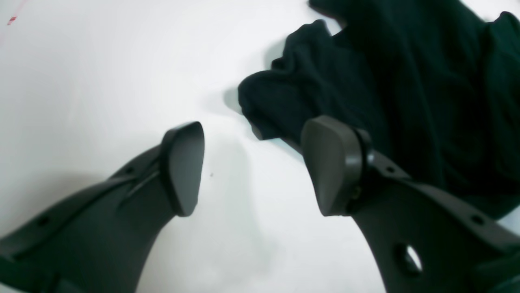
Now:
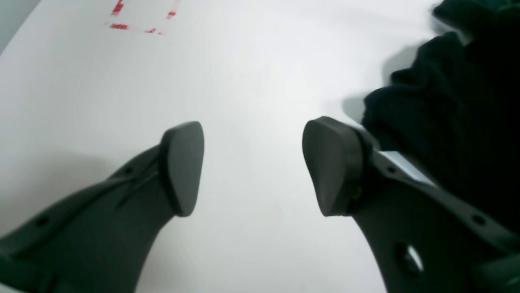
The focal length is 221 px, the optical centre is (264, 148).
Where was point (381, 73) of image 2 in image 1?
[260, 61]
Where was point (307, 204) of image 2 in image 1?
hidden
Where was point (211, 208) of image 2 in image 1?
hidden
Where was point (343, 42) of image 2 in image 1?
[221, 33]
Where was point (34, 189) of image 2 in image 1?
out of view
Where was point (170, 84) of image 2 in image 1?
out of view
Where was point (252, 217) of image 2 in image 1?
hidden
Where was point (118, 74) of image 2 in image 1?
out of view
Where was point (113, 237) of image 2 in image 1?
on the gripper
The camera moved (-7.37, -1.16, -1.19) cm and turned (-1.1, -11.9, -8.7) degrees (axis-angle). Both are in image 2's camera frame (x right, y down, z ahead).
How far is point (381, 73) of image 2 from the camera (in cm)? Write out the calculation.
Match in image 1: (260, 61)
Lens distortion: small
With the camera's turn undone = (260, 61) rotated by (1.1, 11.9, 8.7) degrees = (321, 58)
Disparity in x = 321 - 381 = -60 px
Pixels from centre = 321 - 264 = 57 px
Depth = (focal length * move right - pixels from centre * move ahead) / disparity = (221 * (-7.37) - 57 * (-1.19)) / (-60) = (-1628.77 - (-67.83)) / (-60) = -1560.94 / (-60) = 26.0 cm
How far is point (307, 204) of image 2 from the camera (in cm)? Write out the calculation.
Match in image 1: hidden, so can't triangulate
Depth by eye: about 19.2 cm
